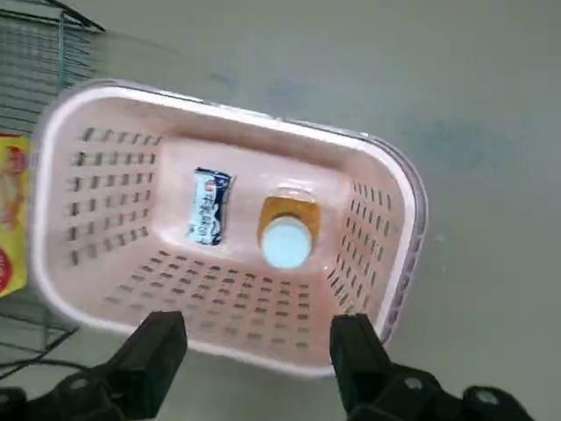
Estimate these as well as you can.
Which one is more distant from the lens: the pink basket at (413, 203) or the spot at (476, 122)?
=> The spot at (476, 122)
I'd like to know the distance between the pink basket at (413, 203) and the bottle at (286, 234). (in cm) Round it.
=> 10 cm
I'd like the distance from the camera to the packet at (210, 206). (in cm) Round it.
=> 40 cm
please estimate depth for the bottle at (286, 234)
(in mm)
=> 261 mm
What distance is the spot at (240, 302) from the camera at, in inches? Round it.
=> 14 in
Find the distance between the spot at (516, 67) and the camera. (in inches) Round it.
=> 15 in
